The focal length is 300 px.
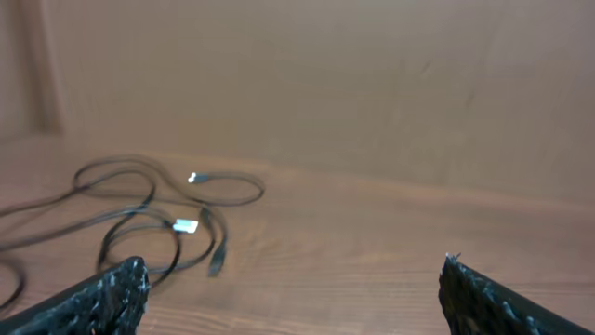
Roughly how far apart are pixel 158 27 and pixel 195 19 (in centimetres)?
7.3

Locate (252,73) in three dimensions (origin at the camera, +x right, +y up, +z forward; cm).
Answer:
(-8.8, 18.0, 57.7)

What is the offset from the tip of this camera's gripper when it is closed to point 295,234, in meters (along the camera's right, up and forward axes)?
(-0.004, -0.062, 0.336)

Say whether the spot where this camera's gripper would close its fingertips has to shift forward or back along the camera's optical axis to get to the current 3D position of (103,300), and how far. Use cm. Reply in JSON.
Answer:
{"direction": "back", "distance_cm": 2.1}

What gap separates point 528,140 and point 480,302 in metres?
0.681

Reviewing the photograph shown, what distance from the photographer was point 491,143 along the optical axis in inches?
24.06

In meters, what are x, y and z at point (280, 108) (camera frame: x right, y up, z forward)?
(-0.036, 0.118, 0.601)

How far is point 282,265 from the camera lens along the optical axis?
37.1 centimetres

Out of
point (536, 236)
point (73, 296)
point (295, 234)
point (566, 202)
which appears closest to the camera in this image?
point (73, 296)

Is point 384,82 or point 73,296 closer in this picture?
point 73,296

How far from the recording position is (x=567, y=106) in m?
0.577

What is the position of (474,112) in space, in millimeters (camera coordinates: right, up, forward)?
(345, 109, 588)

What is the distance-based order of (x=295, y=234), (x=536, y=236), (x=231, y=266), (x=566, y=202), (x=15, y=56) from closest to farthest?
(x=231, y=266) < (x=295, y=234) < (x=536, y=236) < (x=15, y=56) < (x=566, y=202)

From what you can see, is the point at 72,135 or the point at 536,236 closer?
the point at 536,236

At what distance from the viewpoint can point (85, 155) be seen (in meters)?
0.573

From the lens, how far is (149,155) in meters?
0.605

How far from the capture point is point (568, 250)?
47.4cm

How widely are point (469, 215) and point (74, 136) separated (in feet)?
2.660

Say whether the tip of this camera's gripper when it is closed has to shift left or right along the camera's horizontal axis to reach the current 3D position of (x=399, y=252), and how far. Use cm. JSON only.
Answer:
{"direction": "right", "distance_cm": 14.2}

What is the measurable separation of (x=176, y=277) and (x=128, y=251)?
0.076 metres

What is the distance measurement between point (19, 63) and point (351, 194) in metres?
0.694

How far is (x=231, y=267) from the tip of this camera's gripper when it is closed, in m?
0.287

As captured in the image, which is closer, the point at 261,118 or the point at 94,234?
the point at 94,234

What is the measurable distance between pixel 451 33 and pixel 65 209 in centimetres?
68.0

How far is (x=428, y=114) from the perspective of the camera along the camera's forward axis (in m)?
0.594

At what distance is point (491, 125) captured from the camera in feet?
1.956

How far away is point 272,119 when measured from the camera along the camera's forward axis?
610 millimetres
